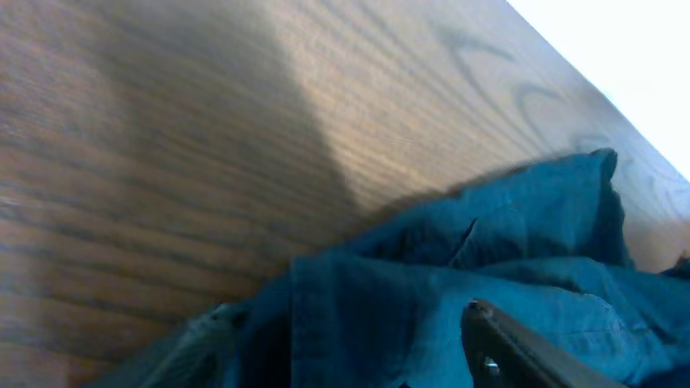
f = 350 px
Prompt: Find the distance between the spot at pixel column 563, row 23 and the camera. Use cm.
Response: 34.3

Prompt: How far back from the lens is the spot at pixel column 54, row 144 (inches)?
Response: 4.5

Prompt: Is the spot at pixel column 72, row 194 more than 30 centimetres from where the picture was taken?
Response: No

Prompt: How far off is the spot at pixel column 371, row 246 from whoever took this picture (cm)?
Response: 17.6

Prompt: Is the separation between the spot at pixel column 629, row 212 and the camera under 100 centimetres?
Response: Yes

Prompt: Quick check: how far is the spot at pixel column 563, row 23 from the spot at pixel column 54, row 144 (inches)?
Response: 16.3

